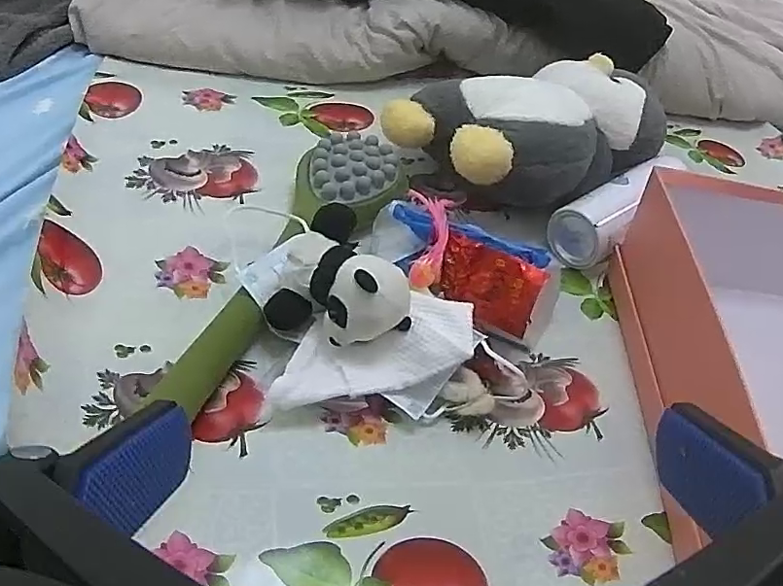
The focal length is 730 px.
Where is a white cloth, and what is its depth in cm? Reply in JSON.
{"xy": [391, 364], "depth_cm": 49.4}
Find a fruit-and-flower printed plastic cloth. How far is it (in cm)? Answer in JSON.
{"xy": [348, 504], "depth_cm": 43.3}
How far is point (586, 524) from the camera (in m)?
0.449
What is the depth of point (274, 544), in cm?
39.9
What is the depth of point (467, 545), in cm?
42.7
